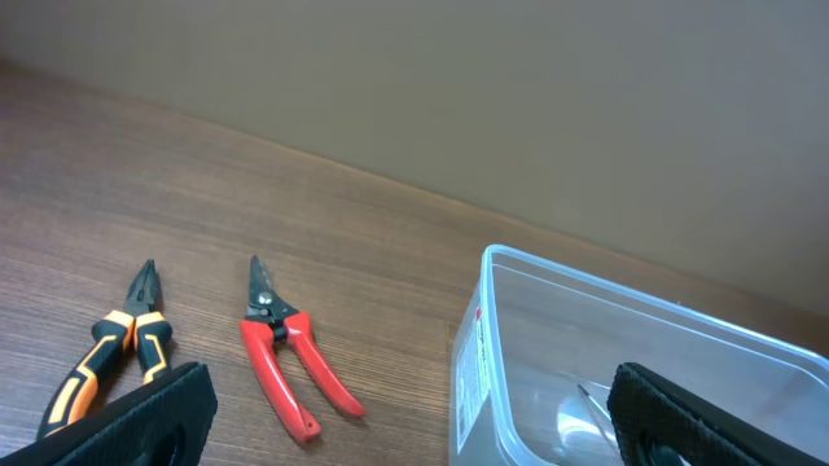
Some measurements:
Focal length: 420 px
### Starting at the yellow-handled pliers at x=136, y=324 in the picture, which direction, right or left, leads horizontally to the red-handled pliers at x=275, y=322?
right

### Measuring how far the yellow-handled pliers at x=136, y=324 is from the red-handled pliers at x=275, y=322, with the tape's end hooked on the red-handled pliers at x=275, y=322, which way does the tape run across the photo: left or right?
left

